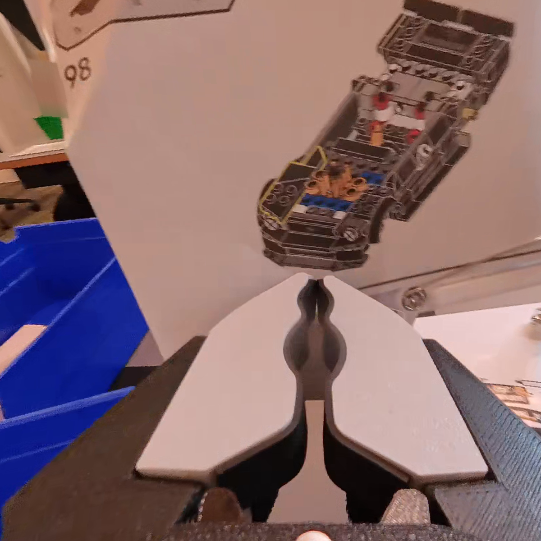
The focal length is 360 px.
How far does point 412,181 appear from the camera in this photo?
0.446 feet

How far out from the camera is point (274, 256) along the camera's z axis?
13.8cm

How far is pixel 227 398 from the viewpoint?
0.08 meters

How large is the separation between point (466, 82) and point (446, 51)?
0.01 metres

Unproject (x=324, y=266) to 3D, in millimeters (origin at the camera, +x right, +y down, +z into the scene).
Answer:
(22, 0, 142)

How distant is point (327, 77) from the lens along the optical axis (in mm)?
124

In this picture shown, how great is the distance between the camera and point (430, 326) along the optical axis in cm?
34.3

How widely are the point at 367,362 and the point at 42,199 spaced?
4.51m

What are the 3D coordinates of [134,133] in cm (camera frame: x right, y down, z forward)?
(-3.9, -4.0, 12.1)

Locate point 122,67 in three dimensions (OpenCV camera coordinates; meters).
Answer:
(-0.040, -0.056, 0.116)

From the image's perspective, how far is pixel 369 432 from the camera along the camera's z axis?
66mm

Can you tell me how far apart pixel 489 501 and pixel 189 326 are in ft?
0.36

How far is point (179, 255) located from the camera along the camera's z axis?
133 mm

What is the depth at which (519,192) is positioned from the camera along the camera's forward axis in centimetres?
13.7

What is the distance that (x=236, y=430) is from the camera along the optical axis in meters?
0.07

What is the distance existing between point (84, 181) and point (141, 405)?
0.08 meters
